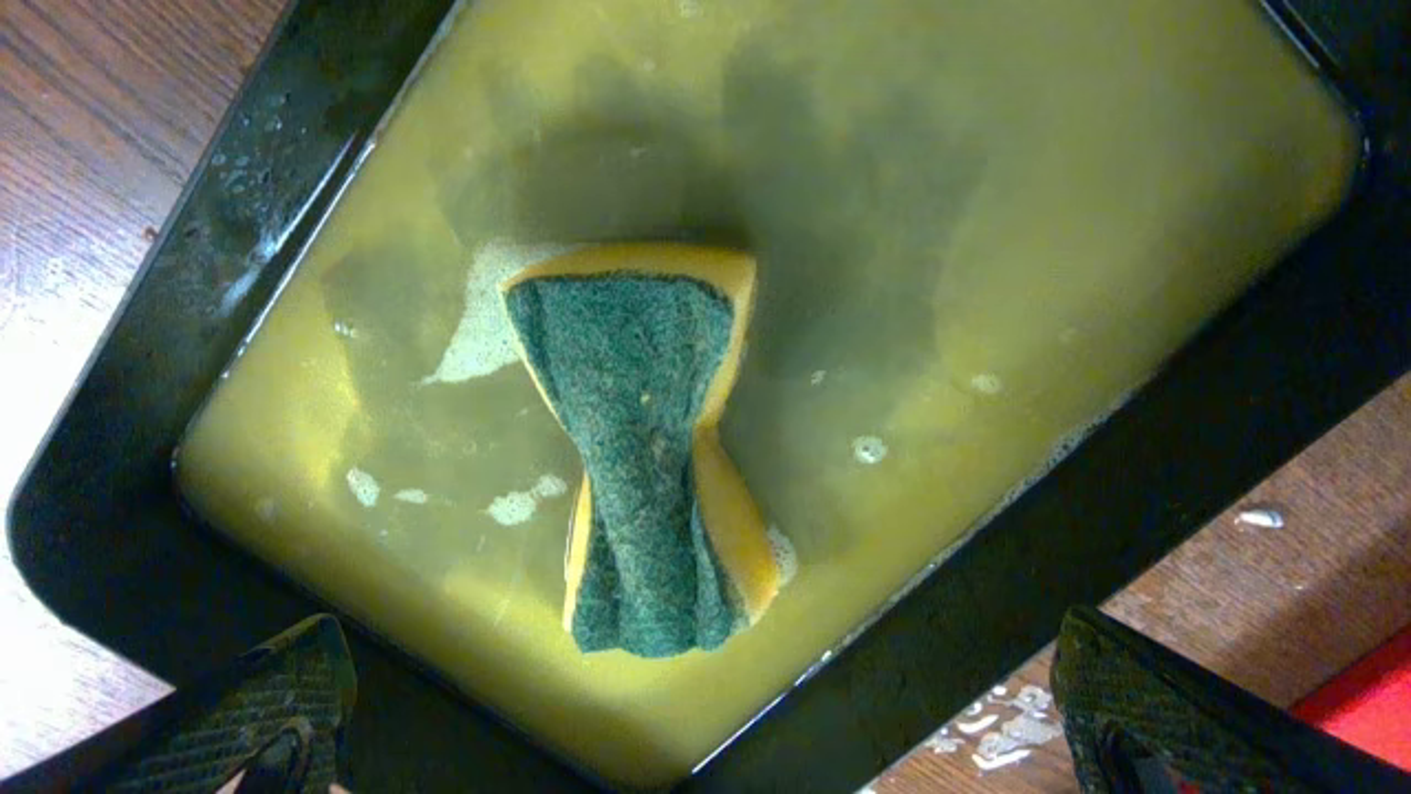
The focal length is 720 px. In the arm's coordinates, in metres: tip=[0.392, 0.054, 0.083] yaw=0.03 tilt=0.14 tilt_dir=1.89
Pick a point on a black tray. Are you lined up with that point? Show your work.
Black tray: pixel (139, 576)
Spot straight below the gripper: (714, 460)
Offset right in the image ~ -0.139 m
Offset up in the image ~ -0.035 m
Image right, in the arm's axes = (cos(yaw), sin(yaw)) = (cos(0.03), sin(0.03)) = (1.000, 0.030)
Image up, in the arm's axes = (-sin(yaw), cos(yaw)) = (-0.030, 1.000)
Move = offset right * image right + offset up * image up = -0.139 * (1.000, 0.030) + (-0.035) * (-0.030, 1.000) = (-0.138, -0.039) m
Goal = tip + move = (0.392, 0.054) + (-0.138, -0.039) = (0.254, 0.015) m
Length of the move = sqrt((-0.138)**2 + (-0.039)**2) = 0.143 m
Lined up (within 0.02 m)? 0.143 >= 0.02, so no
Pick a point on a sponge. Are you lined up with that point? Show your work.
Sponge: pixel (629, 312)
Spot straight below the gripper: (714, 460)
Offset right in the image ~ -0.016 m
Offset up in the image ~ 0.034 m
Image right, in the arm's axes = (cos(yaw), sin(yaw)) = (cos(0.03), sin(0.03)) = (1.000, 0.030)
Image up, in the arm's axes = (-sin(yaw), cos(yaw)) = (-0.030, 1.000)
Move = offset right * image right + offset up * image up = -0.016 * (1.000, 0.030) + 0.034 * (-0.030, 1.000) = (-0.017, 0.034) m
Goal = tip + move = (0.392, 0.054) + (-0.017, 0.034) = (0.375, 0.088) m
Length of the move = sqrt((-0.017)**2 + 0.034**2) = 0.038 m
Lined up (within 0.02 m)? 0.038 >= 0.02, so no
